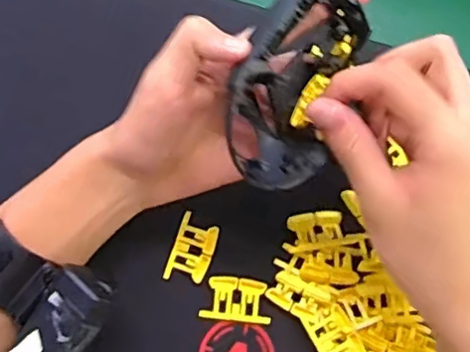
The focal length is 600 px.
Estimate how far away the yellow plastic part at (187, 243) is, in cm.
38.9
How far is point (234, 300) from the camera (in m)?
0.380
